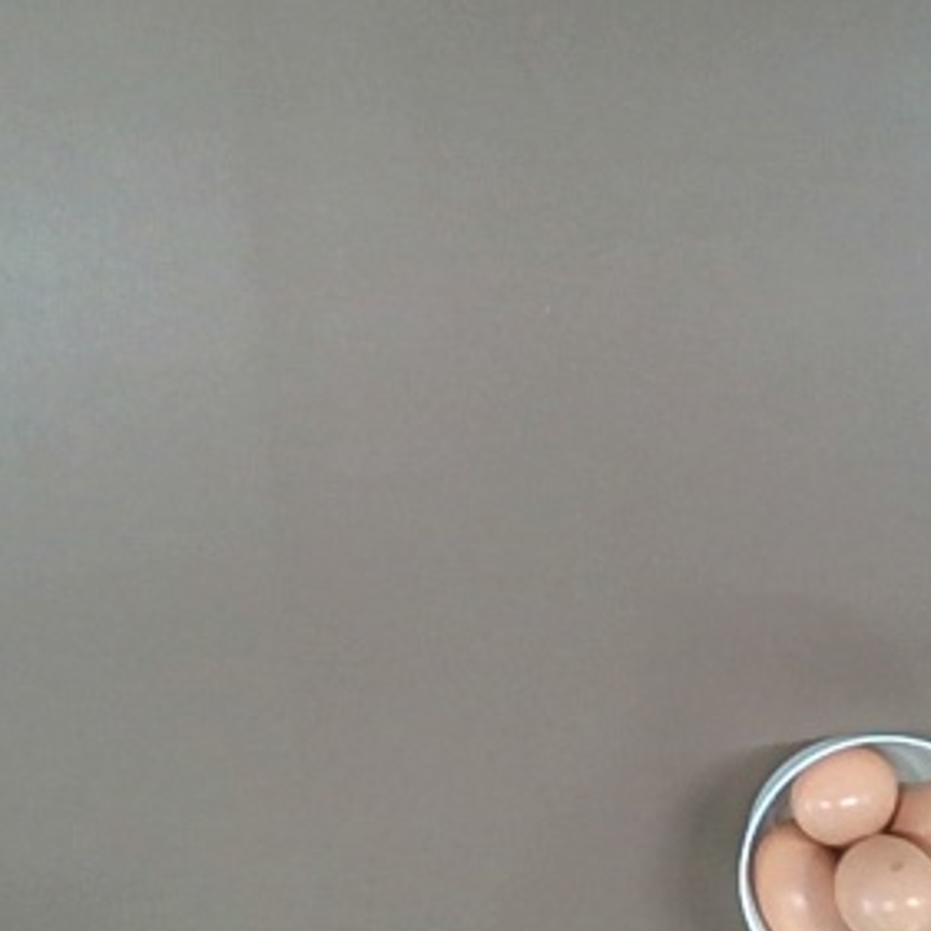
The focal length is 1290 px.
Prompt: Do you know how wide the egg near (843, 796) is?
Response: 4.9 cm.

